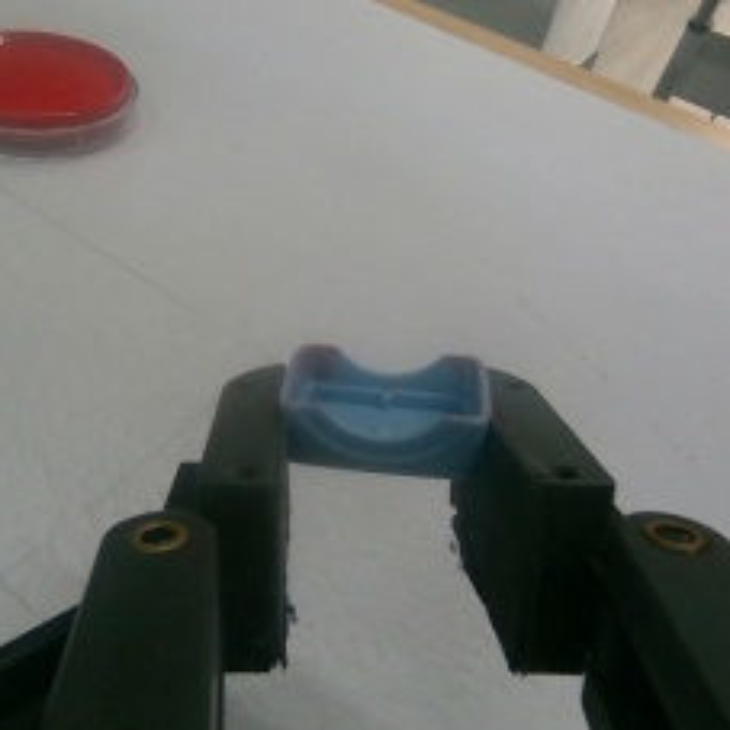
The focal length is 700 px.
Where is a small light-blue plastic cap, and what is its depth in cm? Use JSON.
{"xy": [387, 416], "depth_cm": 9.2}
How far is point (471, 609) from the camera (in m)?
0.157
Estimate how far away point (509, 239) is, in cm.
26.7
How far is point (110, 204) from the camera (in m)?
0.239
